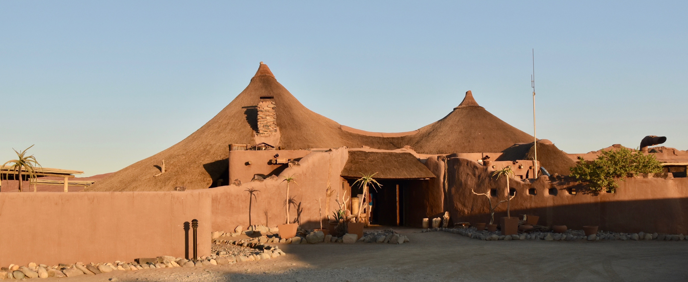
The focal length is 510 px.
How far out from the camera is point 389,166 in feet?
73.4

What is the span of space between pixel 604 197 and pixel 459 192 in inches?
214

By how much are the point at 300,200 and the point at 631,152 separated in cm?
1176

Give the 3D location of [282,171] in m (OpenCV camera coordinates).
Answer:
(-2.51, 1.22, 20.61)

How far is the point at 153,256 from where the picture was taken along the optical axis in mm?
11445

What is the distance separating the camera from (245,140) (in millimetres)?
28438

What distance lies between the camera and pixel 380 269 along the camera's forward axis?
10828 millimetres

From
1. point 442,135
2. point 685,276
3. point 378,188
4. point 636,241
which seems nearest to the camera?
point 685,276

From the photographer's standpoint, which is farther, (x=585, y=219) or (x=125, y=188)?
(x=125, y=188)

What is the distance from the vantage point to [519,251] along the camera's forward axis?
1311 cm

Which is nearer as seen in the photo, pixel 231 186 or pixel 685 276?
pixel 685 276

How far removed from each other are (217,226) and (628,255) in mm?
11862

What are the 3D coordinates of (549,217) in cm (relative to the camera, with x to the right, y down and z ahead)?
(719, 269, 1775)

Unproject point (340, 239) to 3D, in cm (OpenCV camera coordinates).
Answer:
(-10, 300, 1531)

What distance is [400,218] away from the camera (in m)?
24.3

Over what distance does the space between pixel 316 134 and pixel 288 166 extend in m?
11.2

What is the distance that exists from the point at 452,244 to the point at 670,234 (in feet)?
23.0

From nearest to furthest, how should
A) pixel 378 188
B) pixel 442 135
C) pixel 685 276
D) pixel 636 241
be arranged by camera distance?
pixel 685 276 < pixel 636 241 < pixel 378 188 < pixel 442 135

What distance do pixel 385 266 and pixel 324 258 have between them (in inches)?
75.1

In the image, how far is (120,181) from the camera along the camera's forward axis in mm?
26891

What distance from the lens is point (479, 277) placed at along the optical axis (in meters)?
10.1

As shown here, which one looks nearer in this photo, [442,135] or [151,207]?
[151,207]

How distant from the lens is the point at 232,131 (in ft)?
96.8
